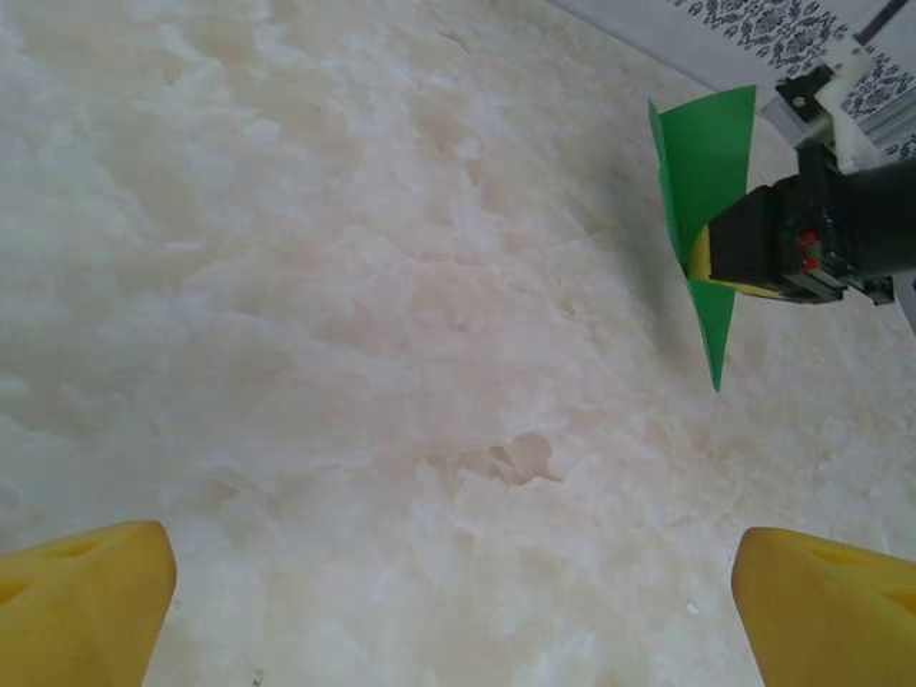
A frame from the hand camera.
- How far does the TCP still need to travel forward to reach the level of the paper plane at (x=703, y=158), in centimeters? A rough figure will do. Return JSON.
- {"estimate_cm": 32}
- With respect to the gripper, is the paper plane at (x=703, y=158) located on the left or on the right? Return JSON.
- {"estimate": "right"}
